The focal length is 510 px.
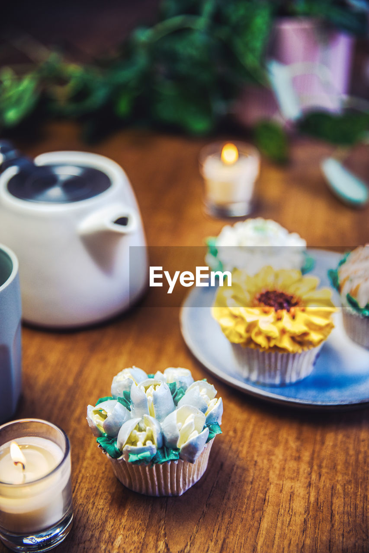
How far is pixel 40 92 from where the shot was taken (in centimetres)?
111

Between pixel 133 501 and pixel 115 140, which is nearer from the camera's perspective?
pixel 133 501

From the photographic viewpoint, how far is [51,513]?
36 centimetres

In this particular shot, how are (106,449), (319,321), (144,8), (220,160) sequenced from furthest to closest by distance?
(144,8) → (220,160) → (319,321) → (106,449)

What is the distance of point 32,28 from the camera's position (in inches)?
64.0

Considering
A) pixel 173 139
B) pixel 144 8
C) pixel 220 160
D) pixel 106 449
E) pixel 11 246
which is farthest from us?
pixel 144 8

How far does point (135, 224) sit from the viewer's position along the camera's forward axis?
56 centimetres

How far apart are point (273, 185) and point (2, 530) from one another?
70 cm

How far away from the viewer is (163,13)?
1073 millimetres

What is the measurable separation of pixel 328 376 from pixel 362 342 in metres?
0.06

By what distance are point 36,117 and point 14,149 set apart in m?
0.55

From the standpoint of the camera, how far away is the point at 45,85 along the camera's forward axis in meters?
1.15

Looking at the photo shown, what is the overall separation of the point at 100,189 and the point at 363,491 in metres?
0.40

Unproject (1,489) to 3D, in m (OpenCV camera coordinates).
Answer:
(-0.12, 0.14, 0.33)

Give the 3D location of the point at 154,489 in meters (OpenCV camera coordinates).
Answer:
(-0.02, 0.17, 0.40)

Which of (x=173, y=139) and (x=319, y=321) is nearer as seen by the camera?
(x=319, y=321)

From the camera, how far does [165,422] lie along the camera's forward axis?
37cm

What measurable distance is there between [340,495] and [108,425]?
0.20 m

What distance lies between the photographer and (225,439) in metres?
0.46

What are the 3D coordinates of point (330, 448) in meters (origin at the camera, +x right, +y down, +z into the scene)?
(0.13, 0.15, 0.45)

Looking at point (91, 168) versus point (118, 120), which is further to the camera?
point (118, 120)

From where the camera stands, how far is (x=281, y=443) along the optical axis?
455 millimetres

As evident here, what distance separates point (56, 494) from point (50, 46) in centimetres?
139
